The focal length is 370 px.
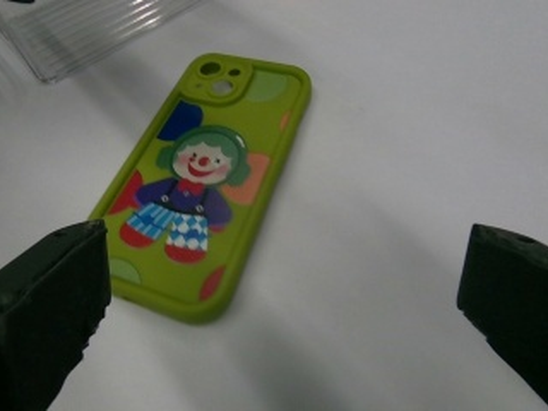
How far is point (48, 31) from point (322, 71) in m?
0.207

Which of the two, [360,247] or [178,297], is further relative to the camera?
[360,247]

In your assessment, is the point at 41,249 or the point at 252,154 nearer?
the point at 41,249

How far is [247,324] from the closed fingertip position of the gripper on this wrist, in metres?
0.057

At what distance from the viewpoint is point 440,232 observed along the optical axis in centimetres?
17.1

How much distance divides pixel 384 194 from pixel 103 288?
0.453 feet

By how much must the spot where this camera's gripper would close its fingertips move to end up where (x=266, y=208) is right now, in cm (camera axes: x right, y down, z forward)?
(-0.4, -0.7, 6.6)

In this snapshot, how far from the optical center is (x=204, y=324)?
5.98 inches

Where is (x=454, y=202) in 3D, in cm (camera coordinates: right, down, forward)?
(8.3, -0.1, 17.8)

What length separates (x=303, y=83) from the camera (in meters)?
0.206

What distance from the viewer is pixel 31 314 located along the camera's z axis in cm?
5.8

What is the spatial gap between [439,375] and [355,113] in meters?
0.134

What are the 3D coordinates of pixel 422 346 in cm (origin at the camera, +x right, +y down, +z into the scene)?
(5.6, 5.4, 14.6)

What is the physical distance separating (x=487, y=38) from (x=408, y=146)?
0.103 meters

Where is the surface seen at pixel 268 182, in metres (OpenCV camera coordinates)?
(-0.003, -0.011, 0.175)

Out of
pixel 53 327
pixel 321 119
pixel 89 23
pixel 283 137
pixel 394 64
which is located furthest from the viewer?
pixel 89 23

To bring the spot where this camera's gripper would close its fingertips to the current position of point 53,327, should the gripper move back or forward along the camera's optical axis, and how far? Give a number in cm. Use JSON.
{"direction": "back", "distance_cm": 4.9}

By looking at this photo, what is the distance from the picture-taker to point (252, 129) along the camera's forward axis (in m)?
0.193

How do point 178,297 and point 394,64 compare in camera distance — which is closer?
point 178,297

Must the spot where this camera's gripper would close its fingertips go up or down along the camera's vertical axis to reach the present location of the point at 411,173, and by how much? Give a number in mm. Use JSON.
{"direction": "up", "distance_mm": 24}

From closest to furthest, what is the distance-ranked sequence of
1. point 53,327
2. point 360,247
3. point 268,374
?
point 53,327 → point 268,374 → point 360,247

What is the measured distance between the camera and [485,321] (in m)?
0.080

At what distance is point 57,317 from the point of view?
65mm

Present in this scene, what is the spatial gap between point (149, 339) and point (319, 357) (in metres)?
0.069

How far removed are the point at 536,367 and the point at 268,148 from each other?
0.138 meters

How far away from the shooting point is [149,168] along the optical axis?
18.1cm

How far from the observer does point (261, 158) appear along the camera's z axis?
182 millimetres
